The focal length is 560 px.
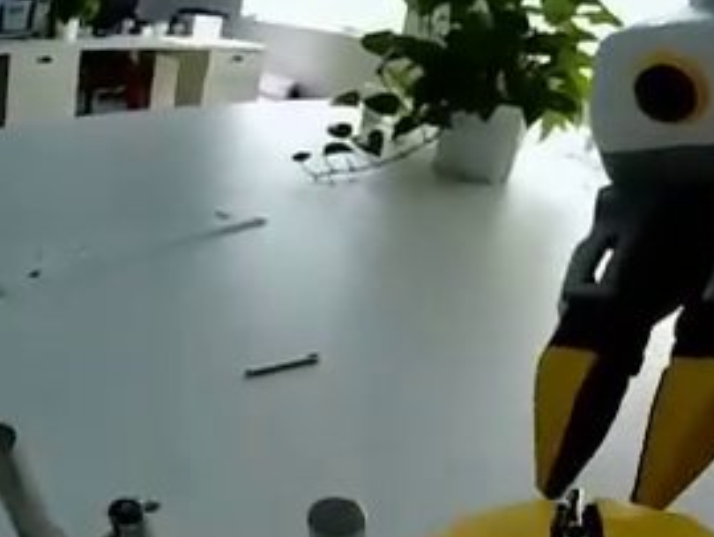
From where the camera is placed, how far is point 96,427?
0.28m

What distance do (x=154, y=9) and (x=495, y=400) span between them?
5.62m

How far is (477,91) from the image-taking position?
763mm

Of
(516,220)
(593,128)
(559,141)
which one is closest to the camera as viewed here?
(593,128)

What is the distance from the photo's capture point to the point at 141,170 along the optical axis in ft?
2.29

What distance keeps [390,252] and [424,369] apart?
19.7 centimetres

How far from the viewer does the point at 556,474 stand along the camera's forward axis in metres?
0.14

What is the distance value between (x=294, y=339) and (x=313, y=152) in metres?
0.55

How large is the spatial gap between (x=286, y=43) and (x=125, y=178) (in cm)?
343.4

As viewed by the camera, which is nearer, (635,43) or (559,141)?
(635,43)

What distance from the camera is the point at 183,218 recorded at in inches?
22.52

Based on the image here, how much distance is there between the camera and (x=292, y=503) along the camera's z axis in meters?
0.26

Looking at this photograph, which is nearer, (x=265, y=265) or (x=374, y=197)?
(x=265, y=265)

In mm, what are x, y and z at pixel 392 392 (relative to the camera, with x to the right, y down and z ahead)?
(20, 77, 347)

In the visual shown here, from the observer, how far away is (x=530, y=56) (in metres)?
0.77

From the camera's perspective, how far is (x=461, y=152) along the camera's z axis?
84.5 cm

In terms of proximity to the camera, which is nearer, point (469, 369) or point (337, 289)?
point (469, 369)

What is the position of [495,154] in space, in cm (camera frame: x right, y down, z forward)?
(21.0, -17.6, 83.4)

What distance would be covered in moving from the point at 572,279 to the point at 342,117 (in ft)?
3.47

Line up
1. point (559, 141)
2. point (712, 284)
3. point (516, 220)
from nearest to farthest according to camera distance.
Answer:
point (712, 284) → point (516, 220) → point (559, 141)

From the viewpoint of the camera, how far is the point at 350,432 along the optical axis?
0.31 m

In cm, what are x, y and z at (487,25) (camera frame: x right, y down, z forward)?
(17.7, -36.5, 77.0)

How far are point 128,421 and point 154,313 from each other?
12.0cm
